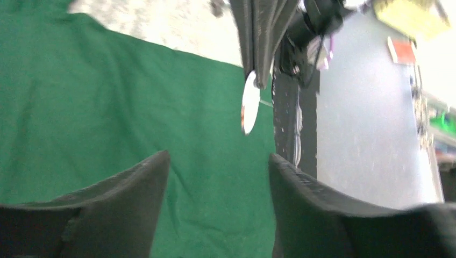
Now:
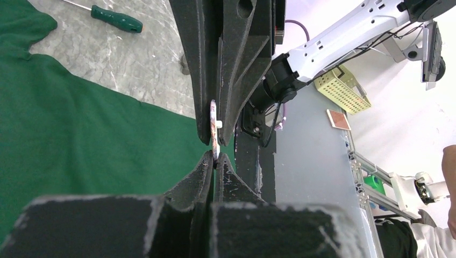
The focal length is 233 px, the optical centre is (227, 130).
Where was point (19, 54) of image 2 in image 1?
[62, 16]
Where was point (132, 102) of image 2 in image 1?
[165, 51]
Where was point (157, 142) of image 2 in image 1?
[193, 89]
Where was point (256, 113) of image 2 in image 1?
[297, 51]
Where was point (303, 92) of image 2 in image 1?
[357, 22]
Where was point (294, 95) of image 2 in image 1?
[339, 25]
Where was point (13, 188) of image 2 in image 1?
[78, 132]
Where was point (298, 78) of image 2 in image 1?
[346, 5]
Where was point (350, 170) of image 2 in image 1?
[412, 110]
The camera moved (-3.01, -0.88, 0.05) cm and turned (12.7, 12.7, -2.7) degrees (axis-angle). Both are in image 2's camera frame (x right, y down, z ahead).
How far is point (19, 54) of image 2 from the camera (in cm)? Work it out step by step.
Same point in image 1: (62, 16)
Lens distortion: small
Corrected for the turn = (62, 16) rotated by (-12.7, -12.7, 2.7) degrees = (-4, 50)
Disparity in x = -4 - 19 = -23 px
Pixels from centre = -4 - 227 = -231 px
Depth = (focal length * move right - pixels from centre * move ahead) / disparity = (233 * (-3.01) - (-231) * 0.05) / (-23) = (-701.33 - (-11.55)) / (-23) = -689.78 / (-23) = 30.0 cm
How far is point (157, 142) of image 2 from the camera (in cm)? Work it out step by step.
Same point in image 1: (193, 89)
Lens distortion: small
Corrected for the turn = (193, 89) rotated by (-12.7, -12.7, 2.7) degrees = (139, 138)
Disparity in x = 139 - 157 = -18 px
Pixels from centre = 139 - 227 = -88 px
Depth = (focal length * move right - pixels from centre * move ahead) / disparity = (233 * (-3.01) - (-88) * 0.05) / (-18) = (-701.33 - (-4.4)) / (-18) = -696.93 / (-18) = 38.7 cm
